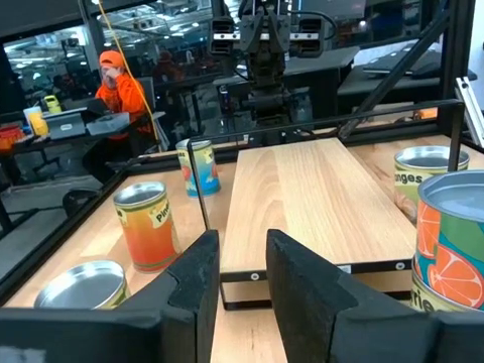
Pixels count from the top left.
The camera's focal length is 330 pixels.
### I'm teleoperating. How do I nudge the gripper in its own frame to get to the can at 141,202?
You'd move 3.6 inches left, 3.7 inches down and 10.1 inches forward.

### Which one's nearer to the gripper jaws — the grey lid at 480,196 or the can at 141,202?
Closest is the grey lid.

